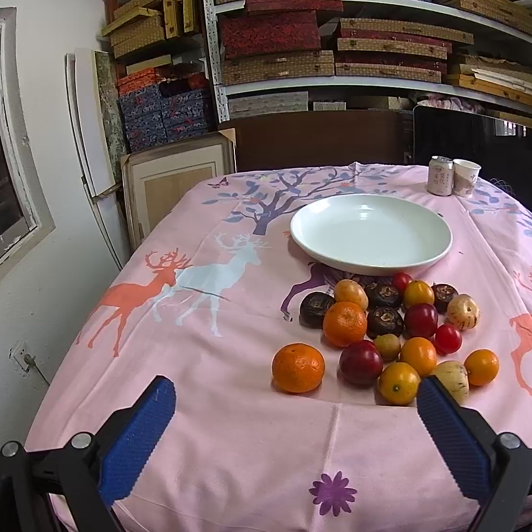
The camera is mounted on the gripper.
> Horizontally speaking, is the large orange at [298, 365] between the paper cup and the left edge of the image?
Yes
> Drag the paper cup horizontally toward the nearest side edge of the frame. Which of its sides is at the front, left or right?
Right
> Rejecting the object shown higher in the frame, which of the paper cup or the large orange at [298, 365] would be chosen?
The large orange
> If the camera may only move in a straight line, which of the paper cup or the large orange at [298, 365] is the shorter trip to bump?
The large orange
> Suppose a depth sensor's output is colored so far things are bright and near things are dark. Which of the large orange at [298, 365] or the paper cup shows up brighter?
The paper cup
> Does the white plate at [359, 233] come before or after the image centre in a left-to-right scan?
After
